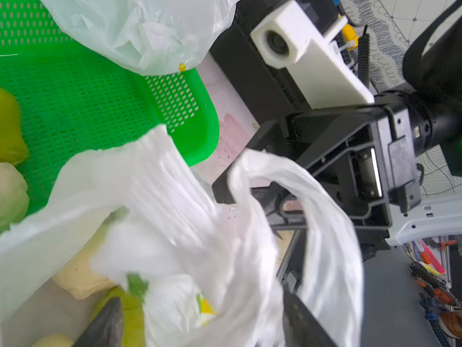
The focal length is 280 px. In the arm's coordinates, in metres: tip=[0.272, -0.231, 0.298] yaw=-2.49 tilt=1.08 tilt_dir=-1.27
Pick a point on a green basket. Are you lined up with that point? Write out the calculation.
Green basket: pixel (69, 84)
Spot straight below the gripper: (64, 318)
Error right in the image ≈ -0.056 m
Error up in the image ≈ 0.273 m
Image right, in the arm's axes = (cos(yaw), sin(yaw)) = (cos(-2.49), sin(-2.49)) = (-0.795, -0.606)
Image up, in the arm's axes = (-sin(yaw), cos(yaw)) = (0.606, -0.795)
Move = error right × image right + error up × image up = -0.056 × (-0.795, -0.606) + 0.273 × (0.606, -0.795) = (0.210, -0.183) m
Target = tip + move = (0.272, -0.231) + (0.210, -0.183) = (0.482, -0.414) m
Length of the move = √(0.210² + (-0.183)²) = 0.279 m
Lined up (within 0.02 m)? 0.279 ≥ 0.02, so no
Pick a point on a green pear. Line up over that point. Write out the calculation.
Green pear: pixel (131, 320)
Spot straight below the gripper: (64, 318)
Error right in the image ≈ 0.049 m
Error up in the image ≈ -0.001 m
Image right, in the arm's axes = (cos(yaw), sin(yaw)) = (cos(-2.49), sin(-2.49)) = (-0.795, -0.606)
Image up, in the arm's axes = (-sin(yaw), cos(yaw)) = (0.606, -0.795)
Move = error right × image right + error up × image up = 0.049 × (-0.795, -0.606) + (-0.001) × (0.606, -0.795) = (-0.040, -0.029) m
Target = tip + move = (0.272, -0.231) + (-0.040, -0.029) = (0.232, -0.260) m
Length of the move = √((-0.040)² + (-0.029)²) = 0.049 m
Lined up before the move (within 0.02 m)? 0.049 ≥ 0.02, so no
